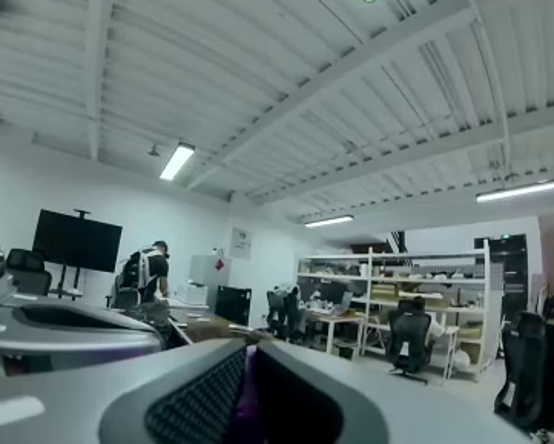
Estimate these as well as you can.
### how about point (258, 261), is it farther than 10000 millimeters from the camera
no

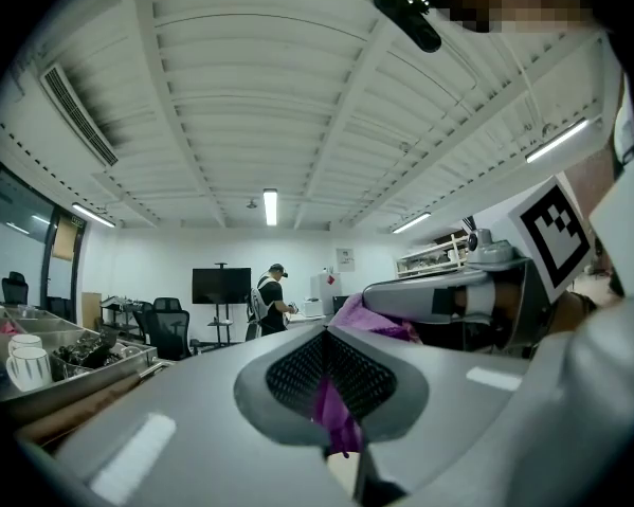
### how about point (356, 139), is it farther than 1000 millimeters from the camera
yes

